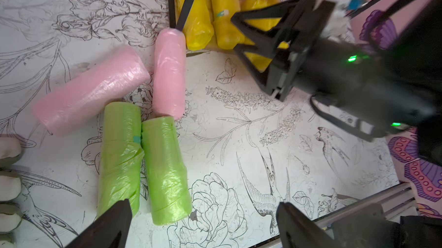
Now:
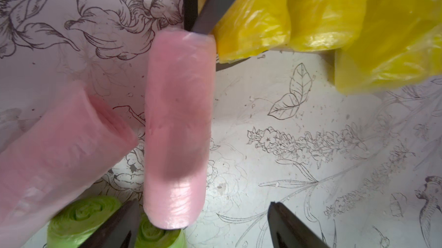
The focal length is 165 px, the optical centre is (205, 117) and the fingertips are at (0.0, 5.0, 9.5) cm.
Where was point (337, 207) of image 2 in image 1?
[267, 139]
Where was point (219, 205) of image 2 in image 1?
[194, 128]
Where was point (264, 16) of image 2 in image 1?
[202, 23]
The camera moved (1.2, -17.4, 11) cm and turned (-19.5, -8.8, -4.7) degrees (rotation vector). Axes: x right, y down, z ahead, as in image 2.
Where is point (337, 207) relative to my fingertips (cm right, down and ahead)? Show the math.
In image 1: (267, 139)
Lens distortion: small
Corrected for the turn = (267, 139) rotated by (19.5, 8.8, 4.7) degrees = (299, 88)
Parallax in y = 88 − 207 = -119 px
Pixels from centre = 88 − 117 = -29 px
Depth = (focal length × move down − pixels from centre × move ahead) / parallax = (165 × (-17.4) − (-29) × 11) / (-119) = (-2871 − (-319)) / (-119) = -2552 / (-119) = 21.4 cm
Right of the camera ≈ 17.2 cm
Down from the camera ≈ 11.0 cm
From the fingertips = (right, down, depth) − fingertips = (17.2, 11.0, 21.4) − (0.0, 5.0, 9.5) = (17.2, 6.0, 11.9) cm
If I closed now, would that point be between the fingertips? no
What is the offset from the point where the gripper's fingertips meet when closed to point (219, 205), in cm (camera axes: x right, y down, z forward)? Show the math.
In image 1: (194, 128)
Lens distortion: small
Corrected for the turn = (194, 128) rotated by (19.5, 8.8, 4.7) degrees = (221, 71)
Parallax in y = 71 − 205 = -134 px
Pixels from centre = 71 − 117 = -46 px
Depth = (focal length × move down − pixels from centre × move ahead) / parallax = (165 × (-17.4) − (-46) × 11) / (-134) = (-2871 − (-506)) / (-134) = -2365 / (-134) = 17.6 cm
Right of the camera ≈ 1.5 cm
Down from the camera ≈ 8.8 cm
From the fingertips = (right, down, depth) − fingertips = (1.5, 8.8, 17.6) − (0.0, 5.0, 9.5) = (1.5, 3.8, 8.1) cm
If I closed now, would that point be between the fingertips? no
